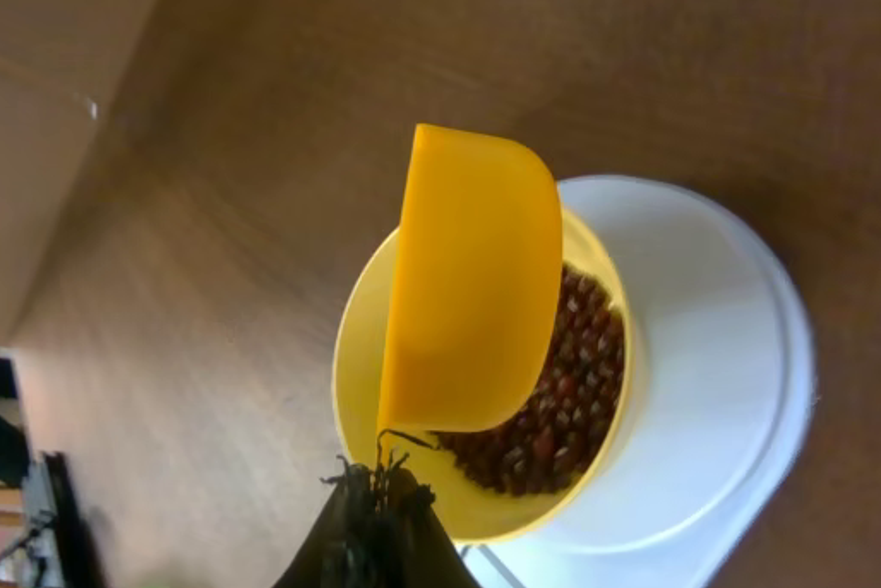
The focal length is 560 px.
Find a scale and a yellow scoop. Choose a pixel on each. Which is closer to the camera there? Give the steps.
Scale: at (638, 542), depth ≈ 18.3 cm
Yellow scoop: at (479, 254), depth ≈ 11.5 cm
Compare the depths: 11.5 < 18.3
Answer: yellow scoop
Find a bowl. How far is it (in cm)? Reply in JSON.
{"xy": [485, 516], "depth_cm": 18.8}
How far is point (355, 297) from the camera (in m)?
0.23
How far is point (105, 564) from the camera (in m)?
0.49
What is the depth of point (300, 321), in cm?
38.5
